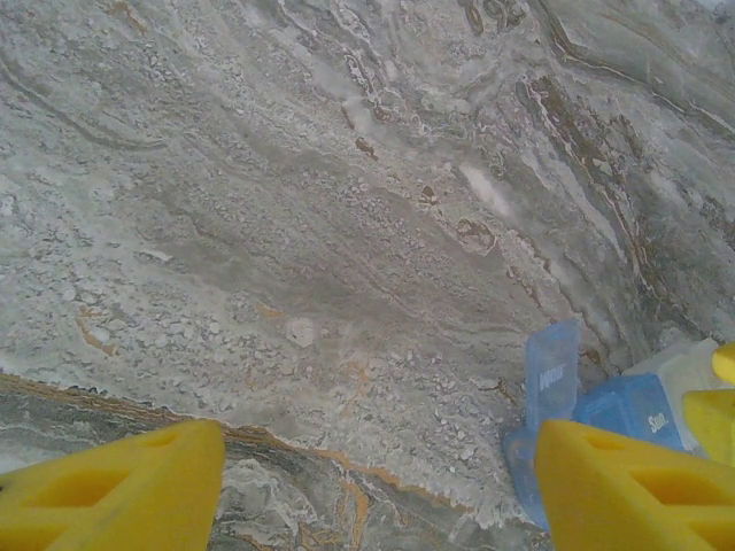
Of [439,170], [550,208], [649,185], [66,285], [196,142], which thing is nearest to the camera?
[66,285]

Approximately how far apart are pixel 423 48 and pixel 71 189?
0.545 feet

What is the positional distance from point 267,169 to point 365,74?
6.9cm

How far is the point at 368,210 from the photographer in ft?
0.602

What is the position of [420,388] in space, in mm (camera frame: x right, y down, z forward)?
(19, 44, 176)

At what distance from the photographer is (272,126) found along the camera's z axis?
173 millimetres

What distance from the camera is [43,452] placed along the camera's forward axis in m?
0.120

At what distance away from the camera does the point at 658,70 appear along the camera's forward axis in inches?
12.67

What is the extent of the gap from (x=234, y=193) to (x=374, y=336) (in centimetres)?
7.3

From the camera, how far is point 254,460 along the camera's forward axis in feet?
0.469

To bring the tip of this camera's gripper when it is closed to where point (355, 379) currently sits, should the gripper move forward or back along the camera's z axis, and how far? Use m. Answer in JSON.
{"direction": "forward", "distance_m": 0.072}

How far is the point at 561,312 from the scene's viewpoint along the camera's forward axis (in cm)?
22.0

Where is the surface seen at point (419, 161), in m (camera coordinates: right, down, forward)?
(0.021, -0.051, 0.202)

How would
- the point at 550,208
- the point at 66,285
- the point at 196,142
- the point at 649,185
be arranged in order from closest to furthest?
the point at 66,285, the point at 196,142, the point at 550,208, the point at 649,185

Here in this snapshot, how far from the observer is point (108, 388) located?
130 mm

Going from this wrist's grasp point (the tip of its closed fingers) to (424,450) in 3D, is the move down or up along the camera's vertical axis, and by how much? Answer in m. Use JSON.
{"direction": "down", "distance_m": 0.031}

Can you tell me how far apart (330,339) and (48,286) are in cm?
8.8

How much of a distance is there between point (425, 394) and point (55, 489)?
13.0 cm

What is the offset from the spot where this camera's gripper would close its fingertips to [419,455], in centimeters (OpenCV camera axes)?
(1.6, 3.2, 7.6)

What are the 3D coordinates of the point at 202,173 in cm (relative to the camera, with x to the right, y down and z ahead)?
(-5.9, -3.6, 15.7)

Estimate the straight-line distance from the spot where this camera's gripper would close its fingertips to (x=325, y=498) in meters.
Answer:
0.072

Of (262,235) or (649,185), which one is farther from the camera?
(649,185)

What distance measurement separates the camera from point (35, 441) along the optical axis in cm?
12.0

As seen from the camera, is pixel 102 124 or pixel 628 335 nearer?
pixel 102 124

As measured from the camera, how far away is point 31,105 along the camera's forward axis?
137mm

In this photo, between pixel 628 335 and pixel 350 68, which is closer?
pixel 350 68
